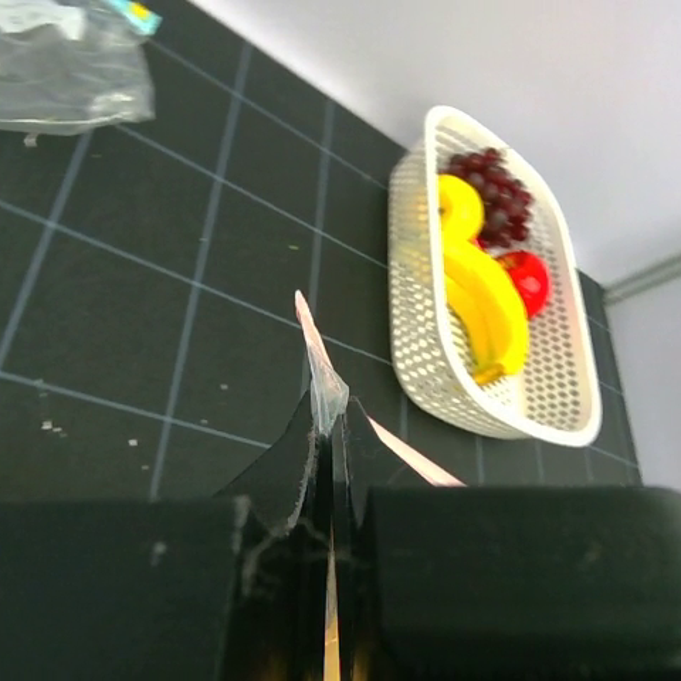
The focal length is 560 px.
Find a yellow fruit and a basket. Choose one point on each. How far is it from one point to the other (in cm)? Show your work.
Yellow fruit: pixel (460, 202), depth ≈ 55.8 cm
Basket: pixel (551, 403), depth ≈ 59.3 cm
Offset across the image ≈ 23.1 cm
Depth offset = 59.3 - 55.8 = 3.5 cm
Total distance = √(offset across the image² + depth offset²) = √(23.1² + 3.5²) = 23.4 cm
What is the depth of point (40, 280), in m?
0.344
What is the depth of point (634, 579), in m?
0.031
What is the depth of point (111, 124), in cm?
41.8
